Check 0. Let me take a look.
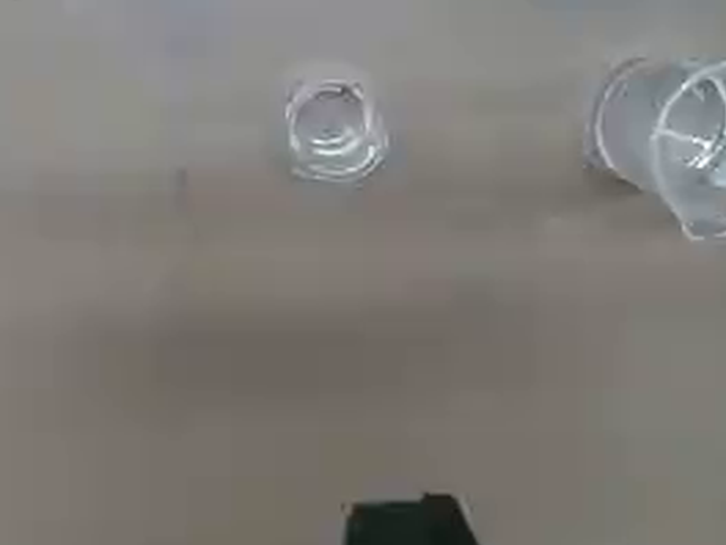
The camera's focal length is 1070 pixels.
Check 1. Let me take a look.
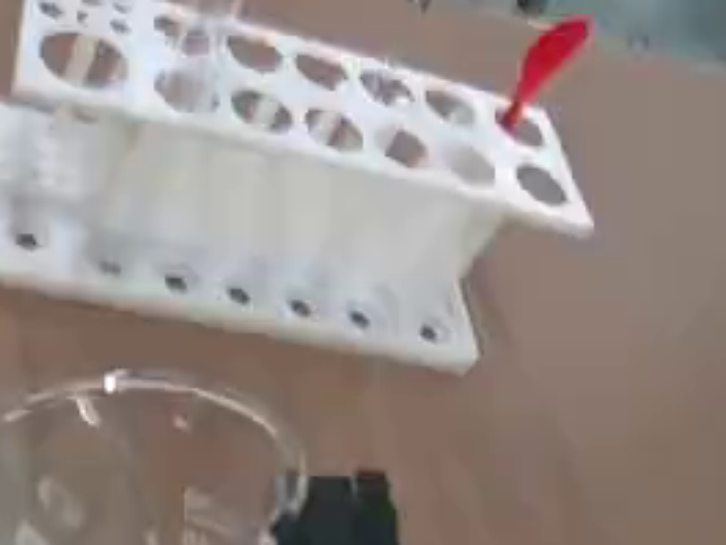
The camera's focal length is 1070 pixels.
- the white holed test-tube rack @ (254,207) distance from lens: 0.424 m
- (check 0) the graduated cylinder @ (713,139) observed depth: 0.584 m
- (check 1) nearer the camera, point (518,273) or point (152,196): Point (152,196)
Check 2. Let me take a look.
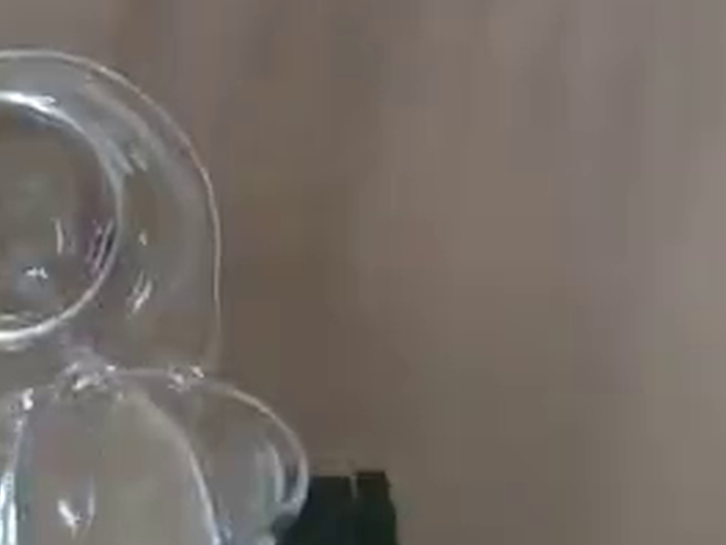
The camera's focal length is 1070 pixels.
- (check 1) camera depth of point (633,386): 0.523 m
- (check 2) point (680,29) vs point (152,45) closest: Point (152,45)
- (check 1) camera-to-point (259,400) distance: 0.415 m
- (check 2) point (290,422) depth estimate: 0.329 m
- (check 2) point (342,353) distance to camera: 0.332 m
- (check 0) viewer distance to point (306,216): 0.574 m
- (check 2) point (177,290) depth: 0.310 m
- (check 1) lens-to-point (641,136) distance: 0.695 m
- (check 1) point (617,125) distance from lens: 0.690 m
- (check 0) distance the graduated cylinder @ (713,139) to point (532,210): 0.100 m
